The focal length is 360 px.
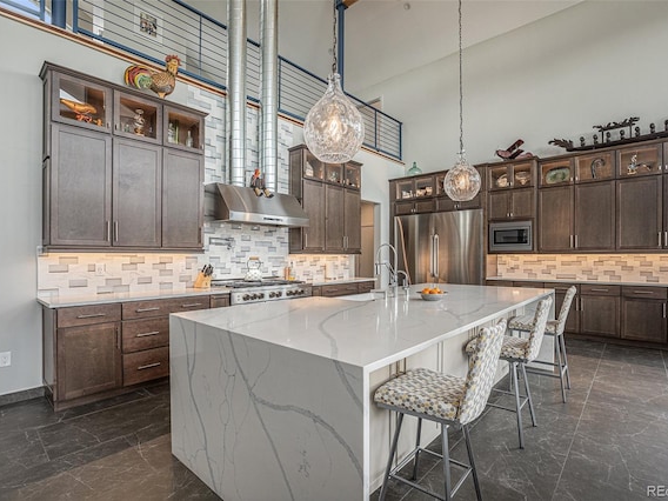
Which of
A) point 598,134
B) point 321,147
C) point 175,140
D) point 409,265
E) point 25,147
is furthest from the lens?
point 409,265

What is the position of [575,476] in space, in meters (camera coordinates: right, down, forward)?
(1.33, 1.25, 1.94)

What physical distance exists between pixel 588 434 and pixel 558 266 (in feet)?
12.5

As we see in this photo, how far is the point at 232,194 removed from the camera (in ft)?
14.0

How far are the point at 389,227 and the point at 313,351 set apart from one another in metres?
5.89

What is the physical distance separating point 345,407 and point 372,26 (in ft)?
21.5

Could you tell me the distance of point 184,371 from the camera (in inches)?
82.1

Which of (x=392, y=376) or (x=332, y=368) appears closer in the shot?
(x=332, y=368)

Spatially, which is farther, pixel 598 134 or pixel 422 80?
pixel 422 80

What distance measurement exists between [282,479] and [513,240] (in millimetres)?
5235

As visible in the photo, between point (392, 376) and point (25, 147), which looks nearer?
point (392, 376)

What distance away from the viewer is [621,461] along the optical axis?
2.07 meters

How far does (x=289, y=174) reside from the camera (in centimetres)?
527

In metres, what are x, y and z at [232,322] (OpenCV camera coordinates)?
(-0.54, 0.38, 1.94)

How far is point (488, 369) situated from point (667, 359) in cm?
413

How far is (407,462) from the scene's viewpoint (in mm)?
2056

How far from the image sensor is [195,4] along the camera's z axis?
5739mm

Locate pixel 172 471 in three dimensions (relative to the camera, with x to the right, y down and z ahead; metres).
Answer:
(-0.91, 1.25, 2.08)

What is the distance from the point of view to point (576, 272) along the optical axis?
541cm

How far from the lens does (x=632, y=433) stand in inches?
94.1

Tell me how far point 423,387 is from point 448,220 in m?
4.92

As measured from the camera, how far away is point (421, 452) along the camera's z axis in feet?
7.10

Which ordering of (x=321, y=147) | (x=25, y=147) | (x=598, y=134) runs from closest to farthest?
(x=321, y=147) → (x=25, y=147) → (x=598, y=134)
